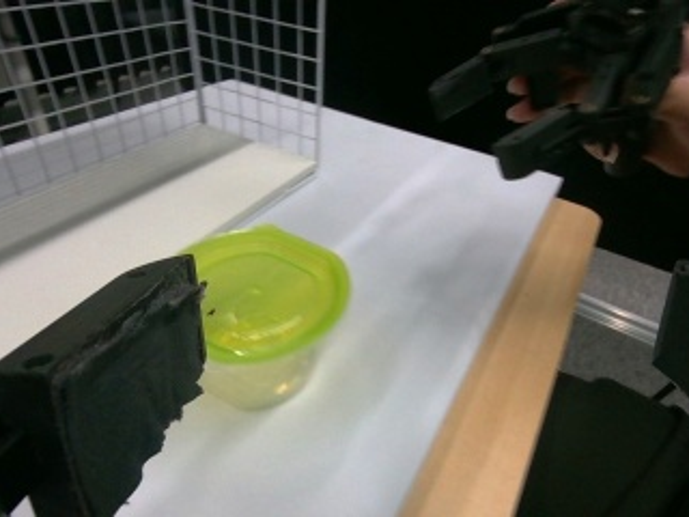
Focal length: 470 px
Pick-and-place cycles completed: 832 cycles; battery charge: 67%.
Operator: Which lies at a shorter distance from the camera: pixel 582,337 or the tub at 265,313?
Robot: the tub at 265,313
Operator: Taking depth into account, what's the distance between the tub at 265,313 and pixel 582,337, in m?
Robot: 1.190 m
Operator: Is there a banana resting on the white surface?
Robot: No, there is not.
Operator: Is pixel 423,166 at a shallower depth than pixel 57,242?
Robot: no
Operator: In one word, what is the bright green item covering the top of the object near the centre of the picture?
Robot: Lid
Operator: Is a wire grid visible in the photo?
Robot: Yes, a wire grid is visible.
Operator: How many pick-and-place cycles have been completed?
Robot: 832 cycles
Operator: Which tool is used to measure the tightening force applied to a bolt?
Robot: A torque wrench
